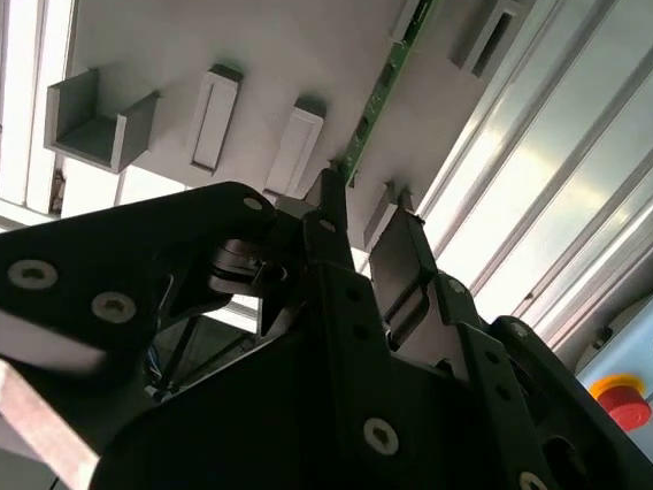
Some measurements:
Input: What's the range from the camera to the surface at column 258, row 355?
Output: 0.079 metres
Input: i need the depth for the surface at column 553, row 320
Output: 0.323 metres
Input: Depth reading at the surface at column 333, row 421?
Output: 0.065 metres
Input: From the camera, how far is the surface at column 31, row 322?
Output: 0.063 metres
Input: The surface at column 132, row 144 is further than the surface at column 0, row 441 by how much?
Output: 0.164 metres
